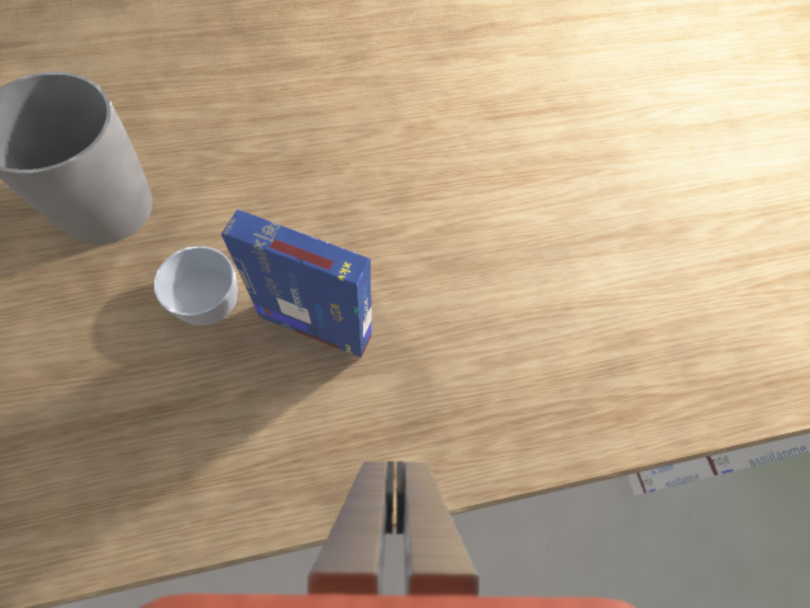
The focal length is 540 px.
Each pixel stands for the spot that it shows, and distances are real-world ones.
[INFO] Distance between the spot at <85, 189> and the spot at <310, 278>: 176 millimetres
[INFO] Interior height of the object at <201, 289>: 25 millimetres
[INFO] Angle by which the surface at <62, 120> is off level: 86°
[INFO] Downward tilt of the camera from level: 64°
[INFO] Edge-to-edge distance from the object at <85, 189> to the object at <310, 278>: 114 millimetres
